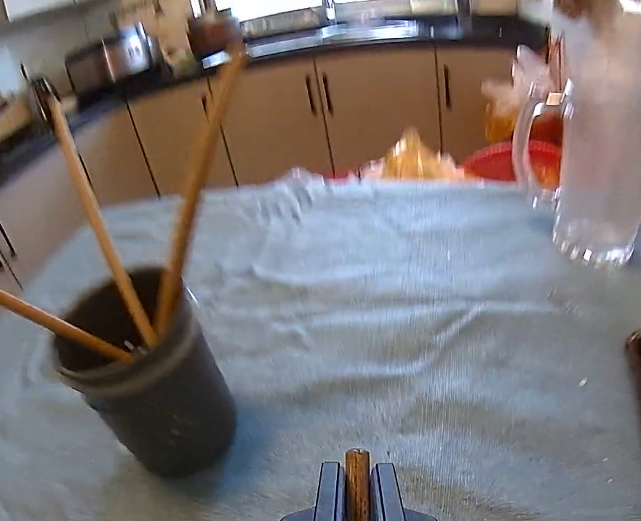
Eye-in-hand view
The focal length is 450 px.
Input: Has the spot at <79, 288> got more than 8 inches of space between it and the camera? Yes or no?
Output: Yes
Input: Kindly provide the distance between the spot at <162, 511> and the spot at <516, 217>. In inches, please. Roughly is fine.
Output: 16
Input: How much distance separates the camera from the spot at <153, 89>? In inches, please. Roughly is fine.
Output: 57
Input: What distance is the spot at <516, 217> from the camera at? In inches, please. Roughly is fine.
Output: 16
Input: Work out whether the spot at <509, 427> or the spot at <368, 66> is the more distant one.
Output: spot at <368, 66>
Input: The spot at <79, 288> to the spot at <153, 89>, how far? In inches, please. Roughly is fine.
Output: 49
